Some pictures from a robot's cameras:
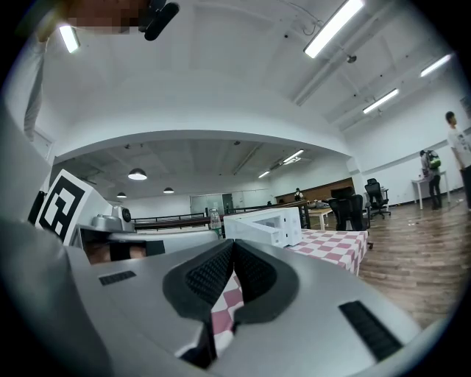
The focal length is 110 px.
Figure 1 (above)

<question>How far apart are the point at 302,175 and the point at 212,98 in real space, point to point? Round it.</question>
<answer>17 ft</answer>
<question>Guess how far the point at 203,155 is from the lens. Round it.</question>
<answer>14 ft</answer>
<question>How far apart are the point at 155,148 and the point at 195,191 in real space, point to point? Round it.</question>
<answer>9 ft</answer>
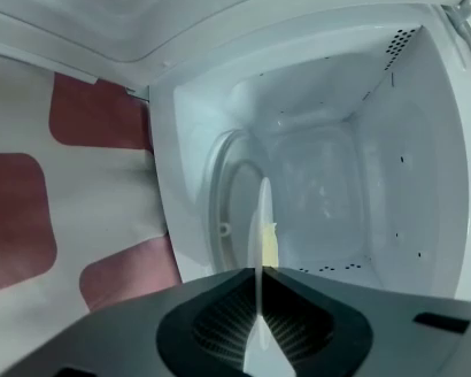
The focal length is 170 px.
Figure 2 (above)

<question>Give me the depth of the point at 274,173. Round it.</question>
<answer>1 ft</answer>
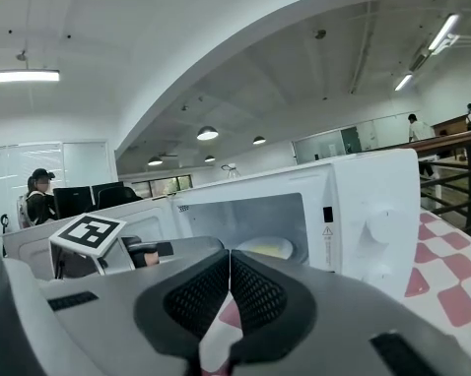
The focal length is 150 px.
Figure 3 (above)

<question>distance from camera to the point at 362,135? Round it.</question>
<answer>13 ft</answer>
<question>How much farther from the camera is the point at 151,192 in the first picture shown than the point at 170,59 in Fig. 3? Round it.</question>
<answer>11 ft</answer>
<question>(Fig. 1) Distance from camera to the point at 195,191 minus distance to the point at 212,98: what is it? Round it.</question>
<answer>13 ft</answer>
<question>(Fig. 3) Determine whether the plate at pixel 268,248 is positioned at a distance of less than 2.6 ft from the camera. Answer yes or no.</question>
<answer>yes</answer>
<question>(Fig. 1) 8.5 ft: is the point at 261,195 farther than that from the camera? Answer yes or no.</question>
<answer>yes</answer>
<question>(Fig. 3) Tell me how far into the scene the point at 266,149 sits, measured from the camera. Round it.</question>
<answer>18 ft</answer>
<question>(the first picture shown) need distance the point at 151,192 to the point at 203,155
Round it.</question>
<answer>11 ft</answer>
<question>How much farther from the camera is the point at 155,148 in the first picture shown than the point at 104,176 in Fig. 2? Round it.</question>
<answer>10 ft</answer>
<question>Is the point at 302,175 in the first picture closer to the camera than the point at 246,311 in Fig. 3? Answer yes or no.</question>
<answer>no</answer>
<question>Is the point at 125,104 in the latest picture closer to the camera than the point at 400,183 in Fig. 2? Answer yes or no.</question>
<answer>no</answer>
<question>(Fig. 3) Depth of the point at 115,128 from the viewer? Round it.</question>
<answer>8 ft</answer>
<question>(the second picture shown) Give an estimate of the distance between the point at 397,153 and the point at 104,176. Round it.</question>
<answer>1 ft</answer>
